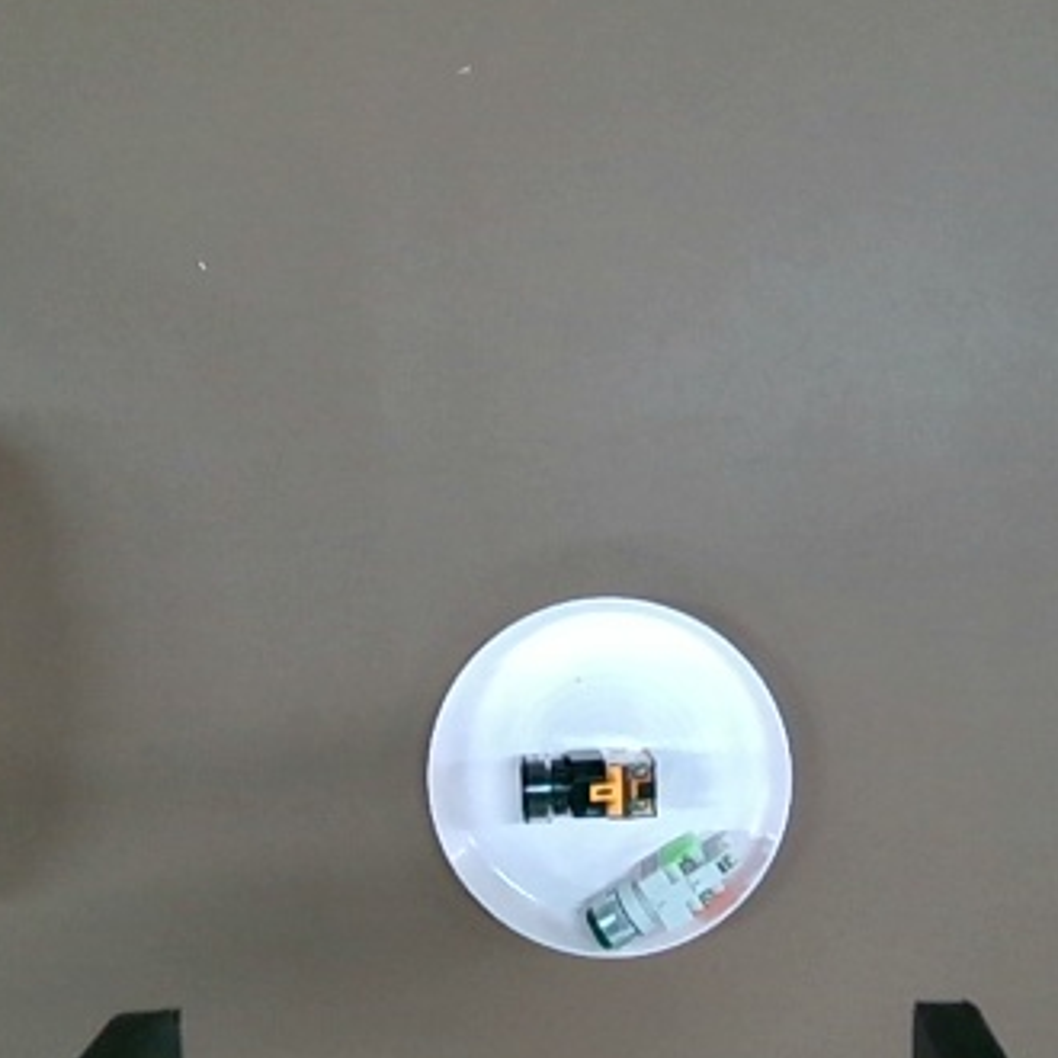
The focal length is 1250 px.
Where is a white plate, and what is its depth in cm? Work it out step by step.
Pixel: (591, 671)
Opposite edges: (428, 779), (790, 779)
Apparent span = 790 − 428 = 362 px
Actual span ≈ 18.5 cm
Depth = focal length × actual span ÷ apparent span = 1250 × 18.5 ÷ 362 = 63.9 cm
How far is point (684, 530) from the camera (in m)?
0.639
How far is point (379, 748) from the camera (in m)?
0.650
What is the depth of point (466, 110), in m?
0.630
